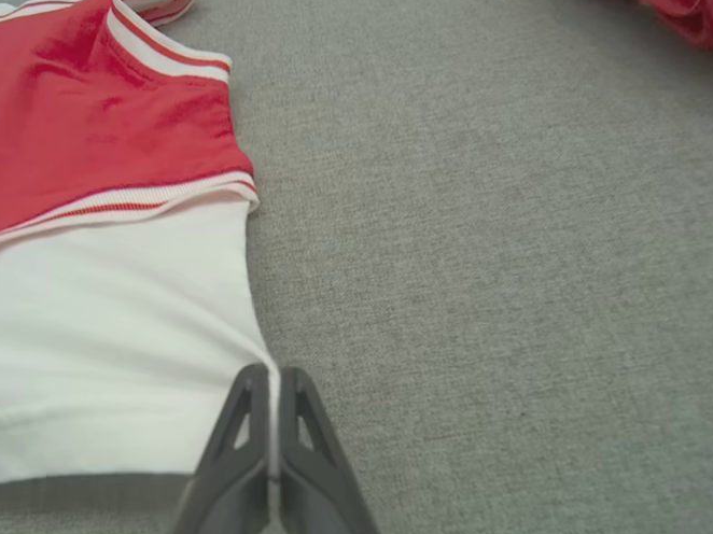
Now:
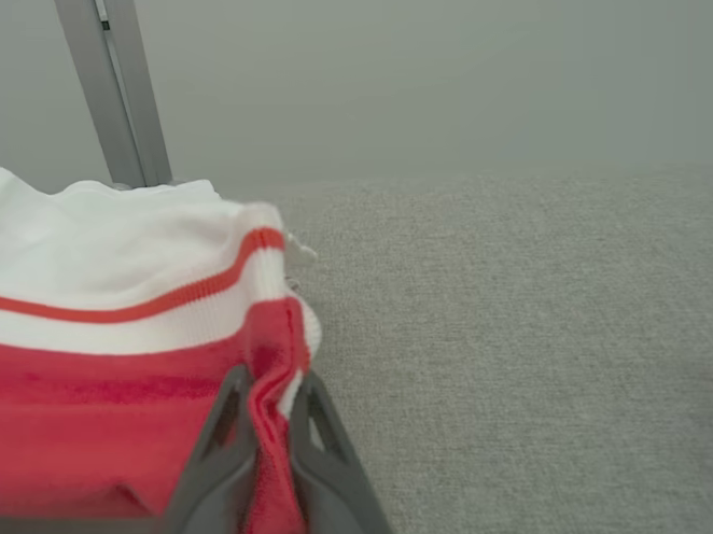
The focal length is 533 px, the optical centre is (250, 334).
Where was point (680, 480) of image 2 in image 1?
[457, 21]
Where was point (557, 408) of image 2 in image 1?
[387, 10]
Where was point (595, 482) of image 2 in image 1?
[404, 31]
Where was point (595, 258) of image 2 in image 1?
out of view
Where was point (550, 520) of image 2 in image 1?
[375, 48]
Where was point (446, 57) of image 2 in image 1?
out of view
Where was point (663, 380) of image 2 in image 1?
out of view
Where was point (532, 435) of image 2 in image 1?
[370, 23]
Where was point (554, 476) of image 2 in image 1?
[380, 34]
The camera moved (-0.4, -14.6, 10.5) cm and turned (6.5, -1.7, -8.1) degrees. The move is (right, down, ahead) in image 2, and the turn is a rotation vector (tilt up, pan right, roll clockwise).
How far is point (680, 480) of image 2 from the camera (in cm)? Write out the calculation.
Match in image 1: (457, 21)
Lens distortion: too large to triangulate
Depth by eye ≈ 15.3 cm
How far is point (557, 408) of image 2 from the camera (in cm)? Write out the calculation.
Match in image 1: (387, 10)
Lens distortion: small
Without the rotation = (387, 10) rotated by (-6.5, 1.7, 8.1) degrees = (434, 107)
Shift in y = 107 − 408 = -301 px
Pixels from centre = 107 − 334 = -227 px
Depth = (focal length × move down − pixels from centre × move ahead) / shift = (533 × (-14.6) − (-227) × 10.5) / (-301) = (-7781.8 − (-2383.5)) / (-301) = -5398.3 / (-301) = 17.9 cm
